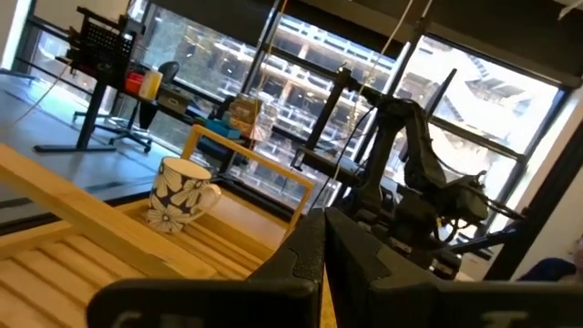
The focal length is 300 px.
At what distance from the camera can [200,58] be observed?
3.360m

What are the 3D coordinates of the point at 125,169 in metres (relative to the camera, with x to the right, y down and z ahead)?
(-1.435, 0.025, 2.487)

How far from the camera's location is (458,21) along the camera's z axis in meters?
2.805

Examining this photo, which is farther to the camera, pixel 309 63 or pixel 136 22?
pixel 309 63

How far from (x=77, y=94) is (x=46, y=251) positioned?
3681mm

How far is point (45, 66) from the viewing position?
326.4 cm

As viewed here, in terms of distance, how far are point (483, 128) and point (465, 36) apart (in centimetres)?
93.0

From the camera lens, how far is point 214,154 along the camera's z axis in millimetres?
2726

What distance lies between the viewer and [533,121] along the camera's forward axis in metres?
2.891

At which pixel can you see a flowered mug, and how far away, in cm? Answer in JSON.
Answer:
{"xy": [178, 190], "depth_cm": 45.9}

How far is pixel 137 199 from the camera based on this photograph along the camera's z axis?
50.1 centimetres

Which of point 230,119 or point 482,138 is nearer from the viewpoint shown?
point 230,119

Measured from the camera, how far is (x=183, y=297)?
0.035 m

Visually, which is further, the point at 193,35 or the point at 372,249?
the point at 193,35

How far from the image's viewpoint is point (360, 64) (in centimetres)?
310.2

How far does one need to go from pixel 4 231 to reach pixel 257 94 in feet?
10.348

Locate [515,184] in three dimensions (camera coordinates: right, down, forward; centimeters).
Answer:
(225.4, 17.8, 297.7)

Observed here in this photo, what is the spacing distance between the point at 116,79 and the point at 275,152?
176.7 centimetres
